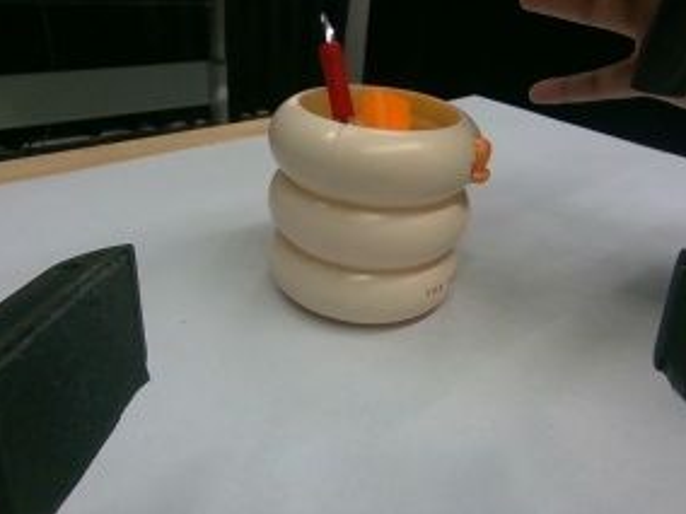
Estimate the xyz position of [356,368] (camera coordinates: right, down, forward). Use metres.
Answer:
(0.006, 0.051, 0.240)

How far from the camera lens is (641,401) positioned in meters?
0.236

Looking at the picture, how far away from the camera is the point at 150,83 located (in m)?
1.739

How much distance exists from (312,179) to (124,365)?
15.7cm

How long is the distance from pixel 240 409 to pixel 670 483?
0.556 ft

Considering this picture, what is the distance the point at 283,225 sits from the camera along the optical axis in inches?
9.99

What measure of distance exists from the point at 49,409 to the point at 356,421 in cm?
16.0

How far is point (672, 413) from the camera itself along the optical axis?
23.1cm

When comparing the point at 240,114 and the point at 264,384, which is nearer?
the point at 264,384

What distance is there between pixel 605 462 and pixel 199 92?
188.5cm

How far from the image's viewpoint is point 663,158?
0.544 metres

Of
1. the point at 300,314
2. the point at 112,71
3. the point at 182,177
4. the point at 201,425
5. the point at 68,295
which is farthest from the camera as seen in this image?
the point at 112,71

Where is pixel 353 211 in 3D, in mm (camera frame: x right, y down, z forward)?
(5, -20, 233)

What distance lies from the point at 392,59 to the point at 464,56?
30.6cm

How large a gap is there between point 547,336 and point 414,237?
0.095 metres

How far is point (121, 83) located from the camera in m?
1.681

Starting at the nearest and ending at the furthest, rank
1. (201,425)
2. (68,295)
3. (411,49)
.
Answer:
1. (68,295)
2. (201,425)
3. (411,49)

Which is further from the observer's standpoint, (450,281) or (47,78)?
(47,78)

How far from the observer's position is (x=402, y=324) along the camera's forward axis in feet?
0.888

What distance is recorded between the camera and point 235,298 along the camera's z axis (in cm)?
27.8

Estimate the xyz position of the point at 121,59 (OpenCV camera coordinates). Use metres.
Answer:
(-0.735, -0.659, 1.734)

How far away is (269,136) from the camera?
0.246 meters

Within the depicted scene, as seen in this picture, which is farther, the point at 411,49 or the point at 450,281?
the point at 411,49
